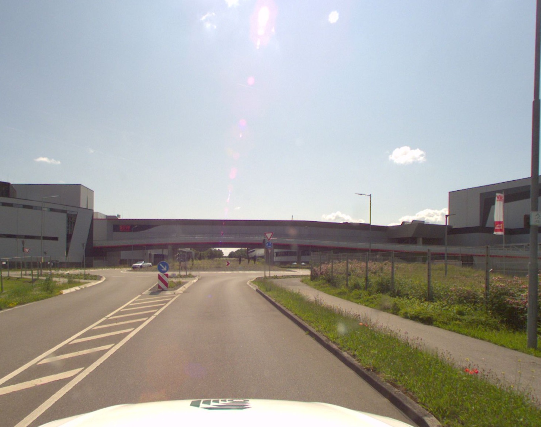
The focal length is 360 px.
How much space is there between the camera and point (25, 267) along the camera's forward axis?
5068cm

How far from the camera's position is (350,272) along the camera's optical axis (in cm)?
2328

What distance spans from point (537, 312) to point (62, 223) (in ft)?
271

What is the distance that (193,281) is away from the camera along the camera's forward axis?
25.2 meters

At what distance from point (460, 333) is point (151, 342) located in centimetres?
671

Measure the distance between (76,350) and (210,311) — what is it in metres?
5.30

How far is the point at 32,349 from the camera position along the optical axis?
5.59 m

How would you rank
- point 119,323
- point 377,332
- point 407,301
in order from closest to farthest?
point 377,332
point 119,323
point 407,301

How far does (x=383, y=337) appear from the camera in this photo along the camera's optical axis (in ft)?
20.7

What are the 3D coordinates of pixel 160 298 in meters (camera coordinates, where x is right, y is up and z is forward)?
(-4.61, -3.47, 14.23)

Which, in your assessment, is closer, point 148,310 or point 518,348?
point 518,348

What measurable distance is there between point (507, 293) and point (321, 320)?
185 inches

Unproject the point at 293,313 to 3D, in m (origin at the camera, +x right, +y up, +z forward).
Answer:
(0.56, -2.64, 9.59)

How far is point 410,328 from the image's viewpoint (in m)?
8.80

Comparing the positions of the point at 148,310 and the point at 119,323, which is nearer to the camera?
the point at 119,323

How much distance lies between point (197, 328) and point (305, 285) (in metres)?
16.0

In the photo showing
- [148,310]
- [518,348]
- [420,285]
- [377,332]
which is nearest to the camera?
[377,332]

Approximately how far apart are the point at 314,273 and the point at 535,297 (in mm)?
19320

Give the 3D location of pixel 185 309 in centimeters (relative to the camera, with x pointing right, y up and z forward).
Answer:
(-274, -301, 1095)

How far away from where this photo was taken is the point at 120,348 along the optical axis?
5.75 meters

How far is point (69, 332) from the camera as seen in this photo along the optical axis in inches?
281

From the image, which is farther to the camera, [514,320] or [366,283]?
[366,283]

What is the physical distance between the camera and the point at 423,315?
9967 mm
